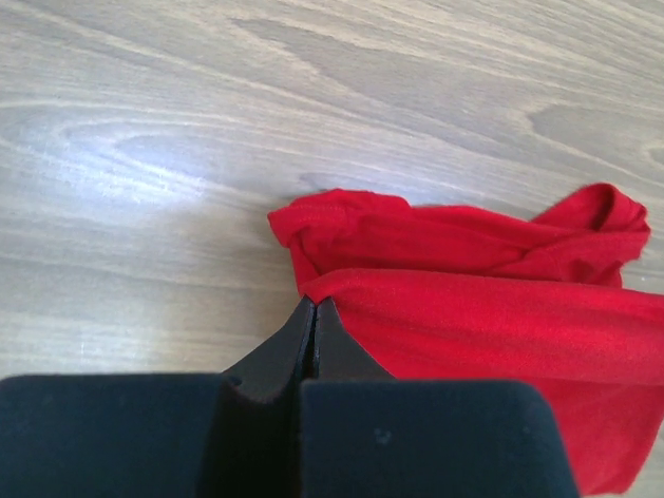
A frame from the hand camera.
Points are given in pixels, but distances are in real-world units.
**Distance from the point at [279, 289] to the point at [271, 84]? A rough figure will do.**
About 11 cm apart.

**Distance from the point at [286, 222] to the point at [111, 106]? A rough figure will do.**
About 11 cm apart.

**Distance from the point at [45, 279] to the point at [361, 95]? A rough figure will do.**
About 19 cm apart.

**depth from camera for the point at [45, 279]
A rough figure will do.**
About 21 cm.

